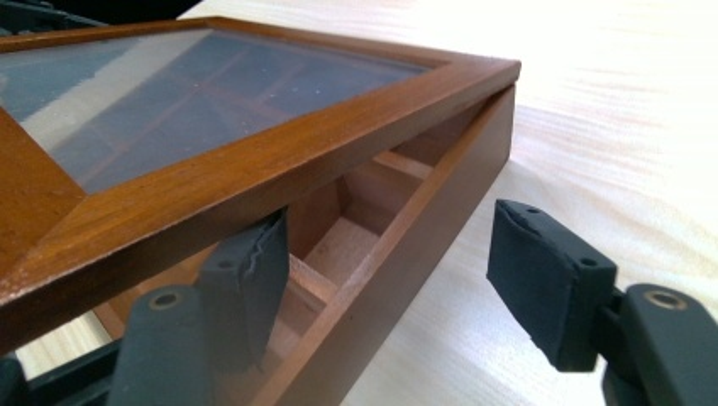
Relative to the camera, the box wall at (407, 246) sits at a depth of 6 in.
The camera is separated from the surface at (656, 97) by 8 in.
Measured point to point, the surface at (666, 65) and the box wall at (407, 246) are 8 in apart.
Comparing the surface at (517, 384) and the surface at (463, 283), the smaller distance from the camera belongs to the surface at (517, 384).
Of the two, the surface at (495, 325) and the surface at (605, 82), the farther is the surface at (605, 82).
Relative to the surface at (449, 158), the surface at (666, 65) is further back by 3 in.
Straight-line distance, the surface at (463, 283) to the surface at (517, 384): 2 in.
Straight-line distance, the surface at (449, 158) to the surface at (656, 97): 6 in.
